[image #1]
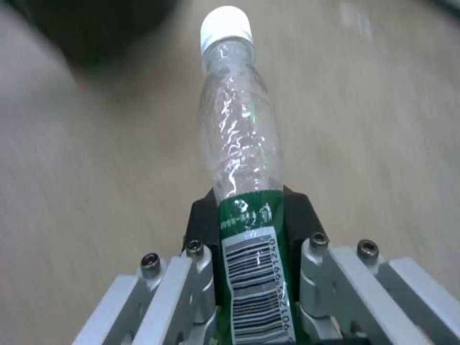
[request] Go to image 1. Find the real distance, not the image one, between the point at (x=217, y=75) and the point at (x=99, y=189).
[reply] 25.7 cm
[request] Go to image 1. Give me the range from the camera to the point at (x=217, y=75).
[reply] 13.7 cm
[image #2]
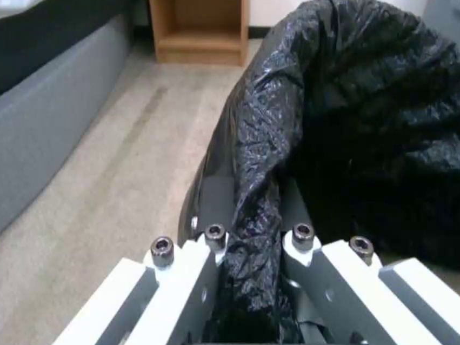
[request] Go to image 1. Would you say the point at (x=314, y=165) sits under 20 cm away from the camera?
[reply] no
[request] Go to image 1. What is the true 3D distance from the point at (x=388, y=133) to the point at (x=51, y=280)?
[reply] 58.7 cm
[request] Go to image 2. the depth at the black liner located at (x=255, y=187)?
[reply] 9.9 cm
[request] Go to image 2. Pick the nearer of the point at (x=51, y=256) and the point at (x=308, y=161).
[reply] the point at (x=308, y=161)
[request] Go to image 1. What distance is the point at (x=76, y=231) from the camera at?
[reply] 28.7 cm
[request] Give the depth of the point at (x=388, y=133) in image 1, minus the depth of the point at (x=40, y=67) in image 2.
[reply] -16.9 cm
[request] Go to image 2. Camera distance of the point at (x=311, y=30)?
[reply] 12.7 cm
